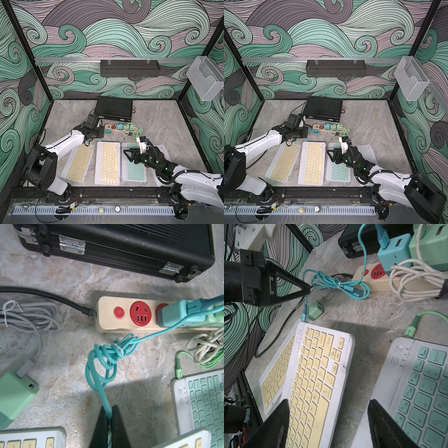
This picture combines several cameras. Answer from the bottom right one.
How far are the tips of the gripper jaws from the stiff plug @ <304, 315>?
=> 242 millimetres
